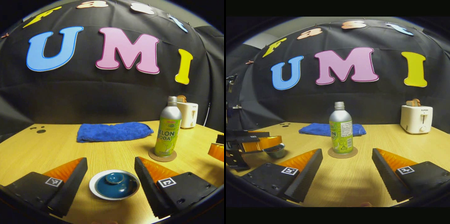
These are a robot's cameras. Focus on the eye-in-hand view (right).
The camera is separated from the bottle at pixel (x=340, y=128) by 11 inches.
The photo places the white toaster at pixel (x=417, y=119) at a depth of 15 inches.
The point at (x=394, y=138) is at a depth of 15 inches.
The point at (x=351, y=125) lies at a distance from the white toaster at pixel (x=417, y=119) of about 13 inches.
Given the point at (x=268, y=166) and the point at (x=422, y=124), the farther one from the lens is the point at (x=422, y=124).
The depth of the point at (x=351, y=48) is 22 inches.
